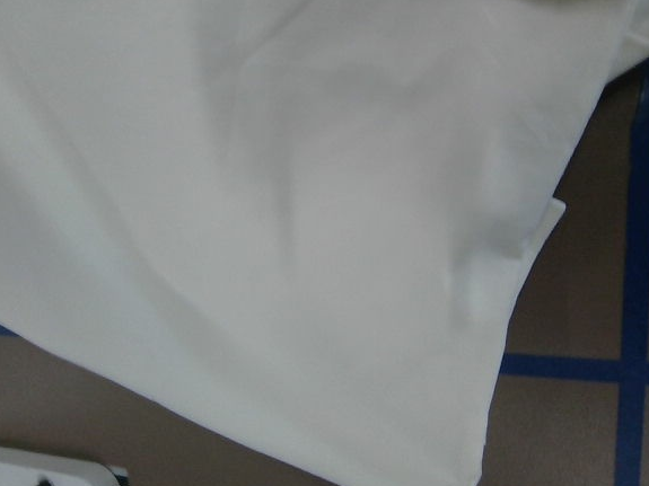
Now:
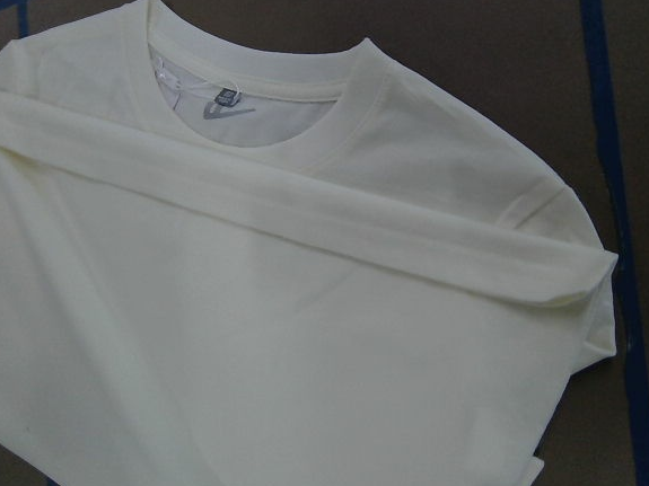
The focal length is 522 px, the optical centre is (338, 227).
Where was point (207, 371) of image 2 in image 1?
[119, 139]
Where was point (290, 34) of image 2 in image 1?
out of view
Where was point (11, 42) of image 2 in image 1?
out of view
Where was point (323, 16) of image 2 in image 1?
out of view
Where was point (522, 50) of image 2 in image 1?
out of view
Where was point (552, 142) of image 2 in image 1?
out of view
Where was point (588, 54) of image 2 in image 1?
out of view
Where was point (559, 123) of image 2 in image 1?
out of view
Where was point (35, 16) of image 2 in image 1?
out of view
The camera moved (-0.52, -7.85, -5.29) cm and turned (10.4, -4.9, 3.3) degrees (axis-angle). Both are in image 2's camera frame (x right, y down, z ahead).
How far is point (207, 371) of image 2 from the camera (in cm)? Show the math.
Same point in image 1: (119, 139)
Lens distortion: small
With the camera's turn undone = (119, 139) rotated by (-10.4, 4.9, -3.3) degrees = (170, 247)
Parallax in y = 247 − 371 = -124 px
Pixels from centre = 247 − 227 = 20 px
Depth = (focal length × move down − pixels from centre × move ahead) ÷ parallax = (522 × (-7.85) − 20 × (-5.29)) ÷ (-124) = (-4097.7 − (-105.8)) ÷ (-124) = -3991.9 ÷ (-124) = 32.2 cm
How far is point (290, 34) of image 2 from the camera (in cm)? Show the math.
Same point in image 1: out of view, so can't triangulate
Depth by eye ≈ 32.0 cm
